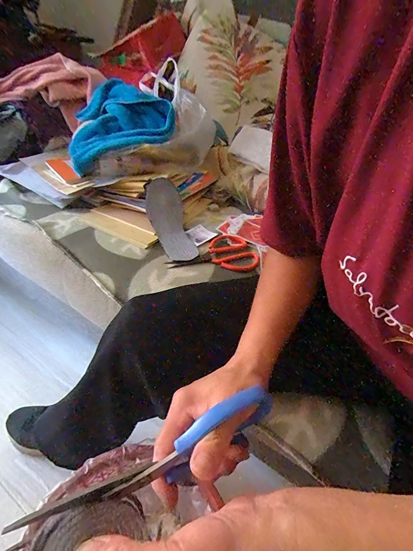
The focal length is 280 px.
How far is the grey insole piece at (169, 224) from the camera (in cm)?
59.8
